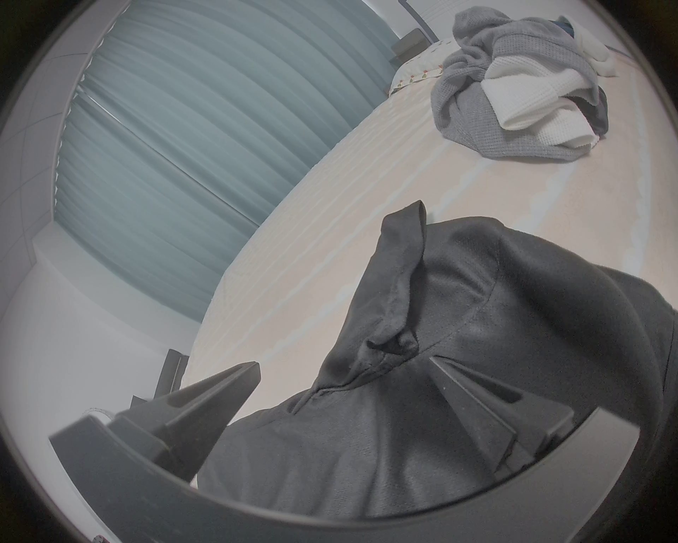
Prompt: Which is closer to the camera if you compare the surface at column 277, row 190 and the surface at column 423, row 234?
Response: The surface at column 423, row 234.

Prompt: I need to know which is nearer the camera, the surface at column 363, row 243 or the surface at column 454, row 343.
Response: The surface at column 454, row 343.

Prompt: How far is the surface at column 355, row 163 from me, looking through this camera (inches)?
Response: 15.9 inches.

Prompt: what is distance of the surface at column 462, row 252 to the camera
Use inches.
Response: 3.7 inches.

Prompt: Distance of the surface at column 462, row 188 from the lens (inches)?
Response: 5.6 inches.

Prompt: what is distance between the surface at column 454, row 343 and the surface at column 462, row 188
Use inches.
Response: 5.5 inches.

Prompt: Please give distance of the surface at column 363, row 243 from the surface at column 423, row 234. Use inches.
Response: 3.6 inches.

